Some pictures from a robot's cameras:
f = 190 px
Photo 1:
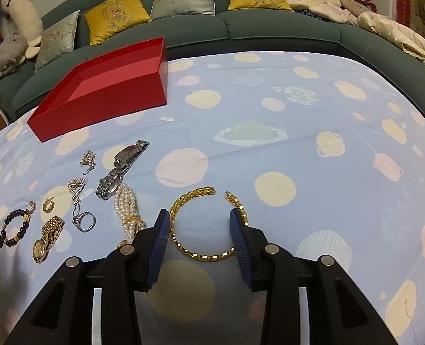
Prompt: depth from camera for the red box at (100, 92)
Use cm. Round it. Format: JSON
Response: {"value_cm": 20}

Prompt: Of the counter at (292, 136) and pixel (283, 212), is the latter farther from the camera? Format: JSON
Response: {"value": false}

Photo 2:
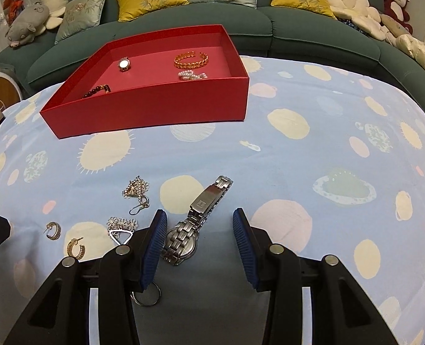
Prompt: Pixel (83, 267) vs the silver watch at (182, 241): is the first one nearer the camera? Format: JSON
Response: {"value": true}

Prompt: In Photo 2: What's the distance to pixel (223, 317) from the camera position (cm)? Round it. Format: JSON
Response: {"value_cm": 9}

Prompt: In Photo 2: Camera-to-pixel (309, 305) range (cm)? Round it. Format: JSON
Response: {"value_cm": 9}

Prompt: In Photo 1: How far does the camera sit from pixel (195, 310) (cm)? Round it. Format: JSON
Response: {"value_cm": 10}

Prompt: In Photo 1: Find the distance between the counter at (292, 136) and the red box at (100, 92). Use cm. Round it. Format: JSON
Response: {"value_cm": 24}

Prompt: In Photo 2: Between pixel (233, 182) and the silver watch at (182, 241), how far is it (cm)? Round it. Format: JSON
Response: {"value_cm": 6}

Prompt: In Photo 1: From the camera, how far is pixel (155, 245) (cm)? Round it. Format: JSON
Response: {"value_cm": 9}

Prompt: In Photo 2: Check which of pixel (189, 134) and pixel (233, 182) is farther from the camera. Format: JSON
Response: {"value": "pixel (189, 134)"}

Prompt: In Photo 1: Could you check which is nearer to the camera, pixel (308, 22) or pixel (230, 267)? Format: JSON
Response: {"value": "pixel (230, 267)"}

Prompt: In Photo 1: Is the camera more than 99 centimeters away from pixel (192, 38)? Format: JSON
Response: {"value": false}

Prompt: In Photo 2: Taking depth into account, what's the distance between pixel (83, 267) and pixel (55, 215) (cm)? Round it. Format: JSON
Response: {"value_cm": 12}

